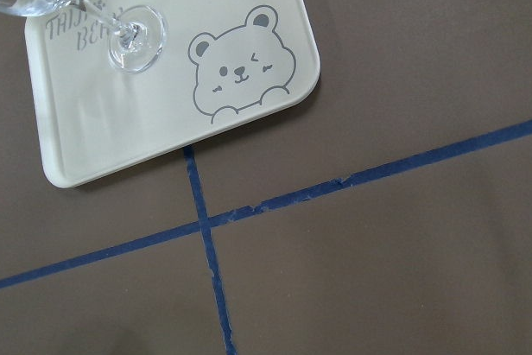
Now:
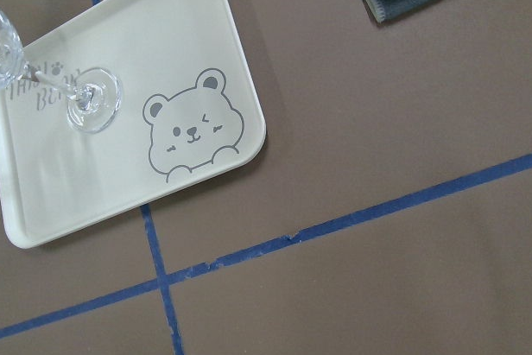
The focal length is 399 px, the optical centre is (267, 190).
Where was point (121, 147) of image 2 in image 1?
[164, 87]
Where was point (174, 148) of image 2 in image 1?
[220, 88]
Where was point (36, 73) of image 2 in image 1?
[84, 1]
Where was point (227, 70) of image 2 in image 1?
[280, 7]
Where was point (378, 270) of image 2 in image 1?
[435, 216]
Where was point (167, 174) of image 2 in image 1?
[212, 115]
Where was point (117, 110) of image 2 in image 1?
[161, 49]
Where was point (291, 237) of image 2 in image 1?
[342, 181]
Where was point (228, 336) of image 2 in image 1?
[271, 280]
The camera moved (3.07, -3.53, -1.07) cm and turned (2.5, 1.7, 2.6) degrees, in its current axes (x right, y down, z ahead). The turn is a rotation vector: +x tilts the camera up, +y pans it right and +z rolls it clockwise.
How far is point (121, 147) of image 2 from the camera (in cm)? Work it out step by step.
Same point in image 1: (164, 87)
Lens distortion: small
With the camera's turn undone = (164, 87) rotated by (-2.5, -1.7, -2.6) degrees = (148, 110)
Shift in y = 110 - 147 = -37 px
Pixels from centre = 110 - 190 = -80 px
Depth = (focal length * move down - pixels from centre * move ahead) / shift = (399 * (-3.53) - (-80) * (-1.07)) / (-37) = (-1408.47 - 85.6) / (-37) = -1494.07 / (-37) = 40.4 cm
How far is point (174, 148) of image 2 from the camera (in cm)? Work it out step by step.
Same point in image 1: (220, 88)
Lens distortion: small
With the camera's turn undone = (220, 88) rotated by (-2.5, -1.7, -2.6) degrees = (204, 108)
Shift in y = 108 - 148 = -40 px
Pixels from centre = 108 - 190 = -82 px
Depth = (focal length * move down - pixels from centre * move ahead) / shift = (399 * (-3.53) - (-82) * (-1.07)) / (-40) = (-1408.47 - 87.74) / (-40) = -1496.21 / (-40) = 37.4 cm
